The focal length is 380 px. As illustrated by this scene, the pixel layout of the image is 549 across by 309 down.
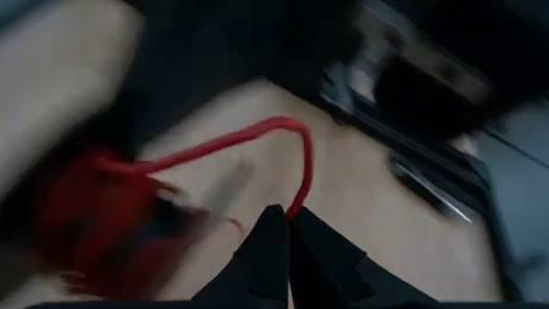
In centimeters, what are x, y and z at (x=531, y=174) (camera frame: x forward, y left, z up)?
(282.3, -183.7, -14.3)

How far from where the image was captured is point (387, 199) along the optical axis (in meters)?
0.558

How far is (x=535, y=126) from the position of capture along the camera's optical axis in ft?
11.237

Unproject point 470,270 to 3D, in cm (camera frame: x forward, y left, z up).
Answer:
(54.5, -27.3, -16.2)

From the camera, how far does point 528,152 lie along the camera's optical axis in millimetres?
3020

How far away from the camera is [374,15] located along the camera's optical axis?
0.396 feet

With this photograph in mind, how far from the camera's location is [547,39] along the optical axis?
0.101 m

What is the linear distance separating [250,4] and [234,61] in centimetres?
1.6

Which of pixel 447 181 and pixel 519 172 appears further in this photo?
pixel 519 172

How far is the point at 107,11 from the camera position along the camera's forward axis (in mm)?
531

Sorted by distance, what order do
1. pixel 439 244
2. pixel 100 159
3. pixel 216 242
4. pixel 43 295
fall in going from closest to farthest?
1. pixel 100 159
2. pixel 43 295
3. pixel 216 242
4. pixel 439 244

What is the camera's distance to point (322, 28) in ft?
0.390

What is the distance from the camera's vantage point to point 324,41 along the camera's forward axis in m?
0.124

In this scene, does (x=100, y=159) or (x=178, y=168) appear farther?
(x=178, y=168)

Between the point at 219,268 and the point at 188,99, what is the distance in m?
0.296

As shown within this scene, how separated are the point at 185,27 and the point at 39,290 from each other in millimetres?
281

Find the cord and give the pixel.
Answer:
[307,162]

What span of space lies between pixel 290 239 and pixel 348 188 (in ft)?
1.511
